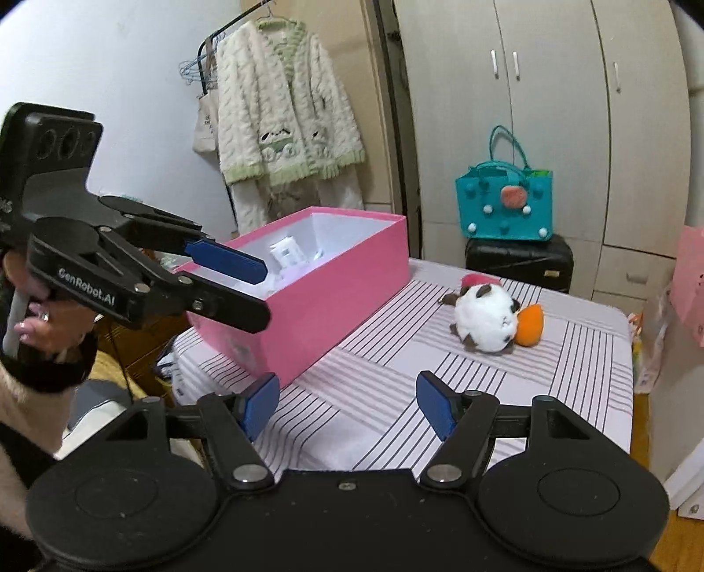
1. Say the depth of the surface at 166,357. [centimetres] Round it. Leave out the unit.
104
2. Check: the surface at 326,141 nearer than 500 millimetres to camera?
No.
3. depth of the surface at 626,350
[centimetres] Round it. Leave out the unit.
30
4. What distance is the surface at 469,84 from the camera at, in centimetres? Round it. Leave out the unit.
84
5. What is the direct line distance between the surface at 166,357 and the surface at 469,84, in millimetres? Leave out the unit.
1403
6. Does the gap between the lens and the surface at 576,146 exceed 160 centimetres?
No.
